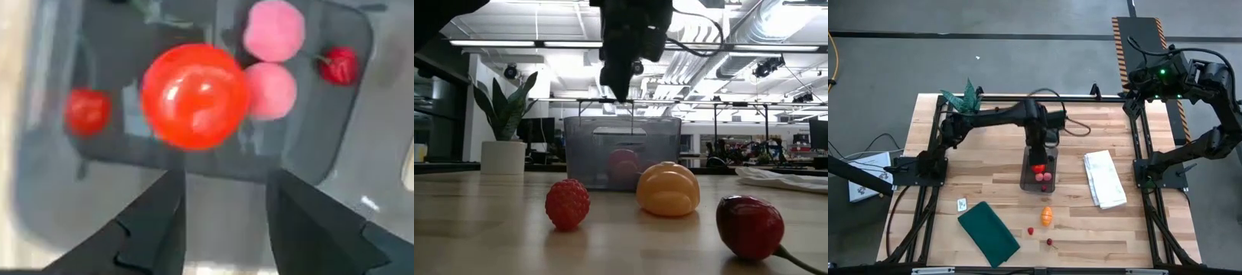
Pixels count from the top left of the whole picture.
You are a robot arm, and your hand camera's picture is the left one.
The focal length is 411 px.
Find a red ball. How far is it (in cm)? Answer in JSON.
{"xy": [193, 97], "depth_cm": 19.6}
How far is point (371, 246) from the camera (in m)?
0.065
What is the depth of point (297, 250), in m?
0.083
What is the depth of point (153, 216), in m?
0.076
